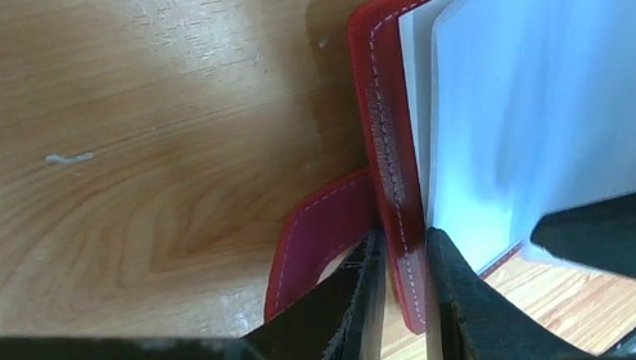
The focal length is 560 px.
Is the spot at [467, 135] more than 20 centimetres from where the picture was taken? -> No.
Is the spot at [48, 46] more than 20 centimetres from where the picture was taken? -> No.
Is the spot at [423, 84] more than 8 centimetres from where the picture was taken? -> Yes.
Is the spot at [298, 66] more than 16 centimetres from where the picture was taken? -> No.
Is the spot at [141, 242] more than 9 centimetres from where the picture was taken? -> Yes.
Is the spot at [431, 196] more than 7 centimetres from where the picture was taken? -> Yes.
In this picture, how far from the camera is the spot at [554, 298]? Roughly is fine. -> 23 centimetres.
